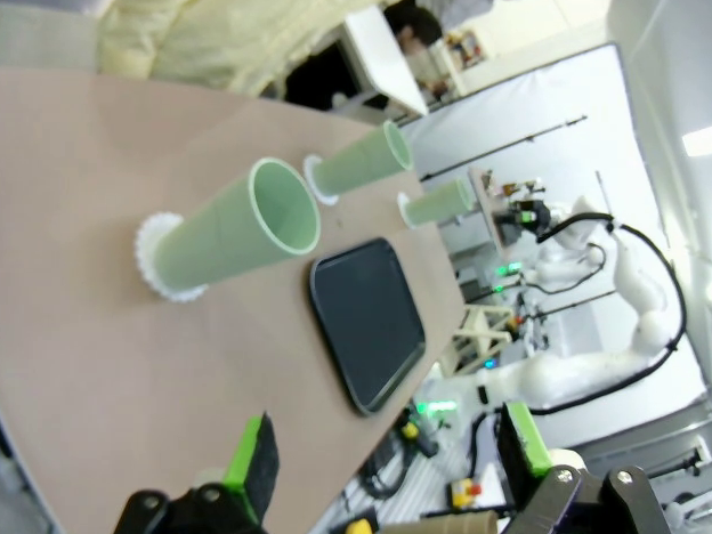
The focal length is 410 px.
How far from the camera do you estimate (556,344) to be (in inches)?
103.33

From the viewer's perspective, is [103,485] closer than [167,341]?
Yes

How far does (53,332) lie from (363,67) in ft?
3.96

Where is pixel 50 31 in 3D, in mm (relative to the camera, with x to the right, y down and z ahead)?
(-1131, -886, 1057)

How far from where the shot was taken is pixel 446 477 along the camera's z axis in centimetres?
112.5

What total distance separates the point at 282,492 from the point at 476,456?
106.8cm

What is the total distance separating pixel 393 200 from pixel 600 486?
941 mm

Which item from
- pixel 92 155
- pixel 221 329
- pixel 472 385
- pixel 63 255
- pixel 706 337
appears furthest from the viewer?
pixel 706 337

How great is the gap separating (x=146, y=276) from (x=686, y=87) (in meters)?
3.75

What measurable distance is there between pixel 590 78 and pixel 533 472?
3416 millimetres

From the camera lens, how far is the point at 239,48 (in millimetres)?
648

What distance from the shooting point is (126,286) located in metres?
0.35

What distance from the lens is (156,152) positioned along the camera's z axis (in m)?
0.43

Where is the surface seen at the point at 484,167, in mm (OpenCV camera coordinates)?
(1007, -785, 3104)

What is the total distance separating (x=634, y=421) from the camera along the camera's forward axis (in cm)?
275.9

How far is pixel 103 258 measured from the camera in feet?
1.12

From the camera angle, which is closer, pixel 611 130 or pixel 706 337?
pixel 611 130

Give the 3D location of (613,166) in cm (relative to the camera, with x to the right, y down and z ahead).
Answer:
(204.8, -81.2, 281.0)

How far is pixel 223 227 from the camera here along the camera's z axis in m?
0.33

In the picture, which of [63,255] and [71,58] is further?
[71,58]

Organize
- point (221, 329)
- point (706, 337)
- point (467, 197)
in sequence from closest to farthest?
point (221, 329) < point (467, 197) < point (706, 337)

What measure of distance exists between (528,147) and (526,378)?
7.917 feet

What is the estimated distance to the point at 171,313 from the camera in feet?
1.29
